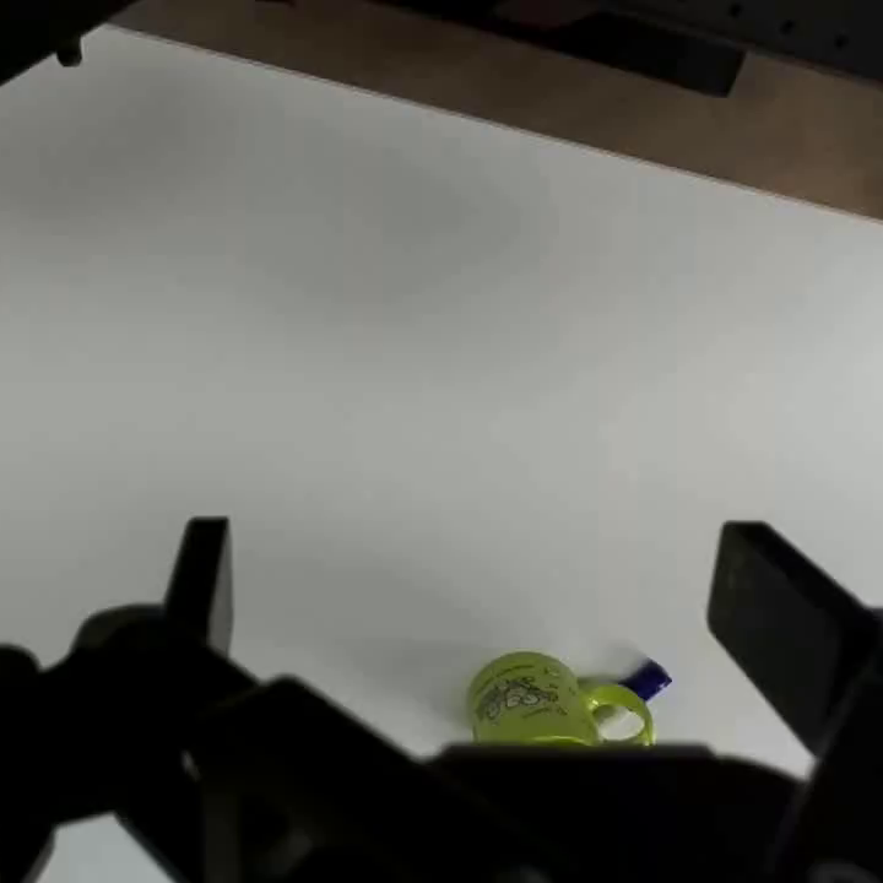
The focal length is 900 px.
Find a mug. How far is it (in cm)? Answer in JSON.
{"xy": [530, 700], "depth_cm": 61.3}
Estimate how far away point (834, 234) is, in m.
0.55
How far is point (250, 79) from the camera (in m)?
0.53
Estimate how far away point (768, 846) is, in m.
0.08
